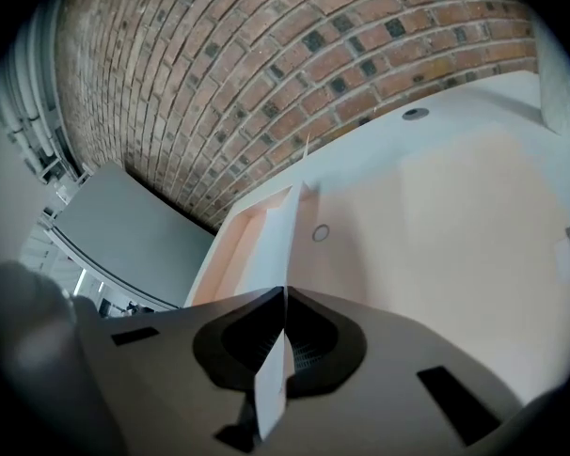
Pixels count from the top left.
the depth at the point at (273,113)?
It's roughly 316 millimetres from the lens.
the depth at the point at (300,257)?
It's roughly 205 millimetres from the lens.
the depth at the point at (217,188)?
It's roughly 614 millimetres from the lens.
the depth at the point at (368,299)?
It's roughly 118 millimetres from the lens.
